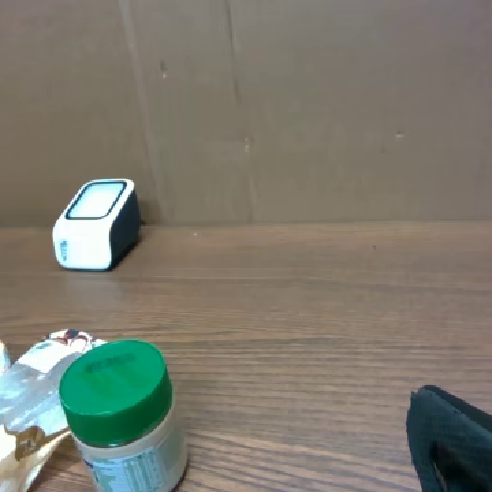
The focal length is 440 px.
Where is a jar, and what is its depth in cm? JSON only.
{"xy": [116, 391], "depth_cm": 25.4}
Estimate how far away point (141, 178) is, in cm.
68.4
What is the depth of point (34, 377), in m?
0.352
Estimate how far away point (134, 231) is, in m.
0.634
